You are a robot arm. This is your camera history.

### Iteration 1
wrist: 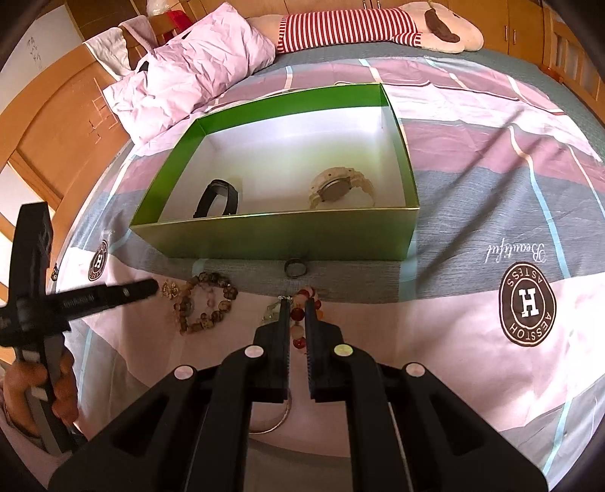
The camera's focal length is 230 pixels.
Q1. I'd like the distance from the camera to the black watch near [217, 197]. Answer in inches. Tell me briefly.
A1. 11.4 inches or so.


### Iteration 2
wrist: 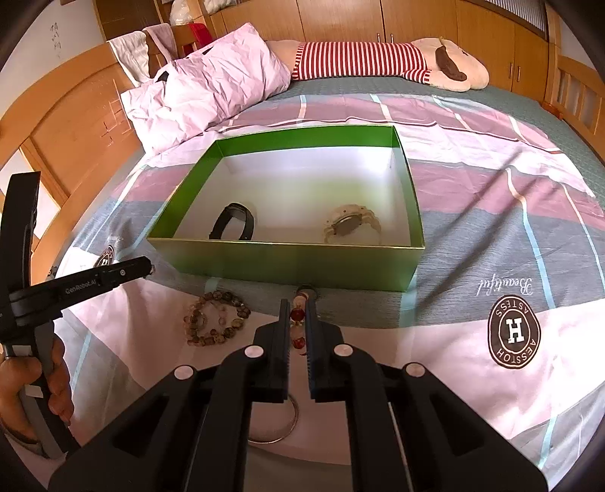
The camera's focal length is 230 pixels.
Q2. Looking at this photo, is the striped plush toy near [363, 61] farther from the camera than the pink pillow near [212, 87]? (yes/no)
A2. Yes.

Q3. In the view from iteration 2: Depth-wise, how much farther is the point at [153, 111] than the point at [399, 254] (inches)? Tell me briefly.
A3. Around 14.2 inches deeper.

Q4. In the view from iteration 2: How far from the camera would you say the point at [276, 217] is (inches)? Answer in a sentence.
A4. It's about 11.9 inches away.


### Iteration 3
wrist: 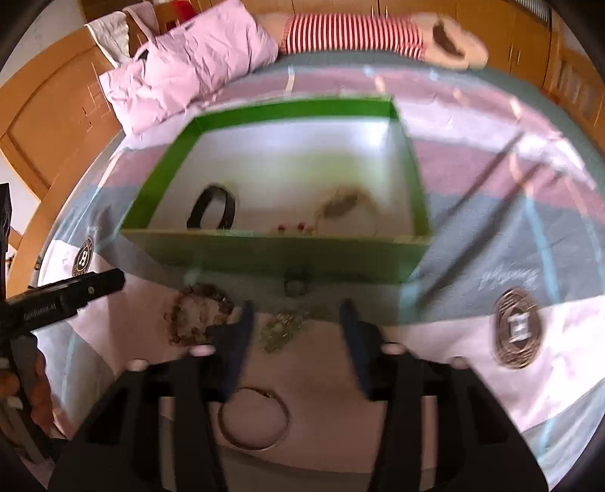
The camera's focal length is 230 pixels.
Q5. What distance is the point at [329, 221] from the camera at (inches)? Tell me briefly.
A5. Roughly 8.4 inches.

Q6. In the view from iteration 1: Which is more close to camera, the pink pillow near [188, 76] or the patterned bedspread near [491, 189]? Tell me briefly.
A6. The patterned bedspread.

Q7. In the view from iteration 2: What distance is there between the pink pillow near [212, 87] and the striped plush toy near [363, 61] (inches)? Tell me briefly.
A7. roughly 22.7 inches

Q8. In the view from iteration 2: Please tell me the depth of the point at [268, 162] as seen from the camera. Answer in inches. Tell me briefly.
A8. Estimated at 13.9 inches.

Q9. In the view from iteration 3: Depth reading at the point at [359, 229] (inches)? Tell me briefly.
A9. Around 8.4 inches.

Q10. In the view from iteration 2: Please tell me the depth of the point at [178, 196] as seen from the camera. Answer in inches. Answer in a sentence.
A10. I'd say 10.6 inches.

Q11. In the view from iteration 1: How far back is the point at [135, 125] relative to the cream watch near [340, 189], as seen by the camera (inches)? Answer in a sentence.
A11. That's about 9.9 inches.

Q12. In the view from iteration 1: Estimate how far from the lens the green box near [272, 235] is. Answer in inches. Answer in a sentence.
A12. I'd estimate 7.1 inches.

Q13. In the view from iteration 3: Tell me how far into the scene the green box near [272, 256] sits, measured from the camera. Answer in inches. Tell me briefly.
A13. About 6.9 inches from the camera.

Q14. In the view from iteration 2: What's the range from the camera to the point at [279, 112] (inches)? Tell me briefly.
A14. Estimated at 21.5 inches.

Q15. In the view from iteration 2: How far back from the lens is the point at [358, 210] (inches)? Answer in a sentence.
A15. That's 9.0 inches.

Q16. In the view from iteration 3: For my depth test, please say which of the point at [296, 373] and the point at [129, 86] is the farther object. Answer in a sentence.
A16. The point at [129, 86] is the farther one.

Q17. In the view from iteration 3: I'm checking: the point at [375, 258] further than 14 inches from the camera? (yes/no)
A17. No.

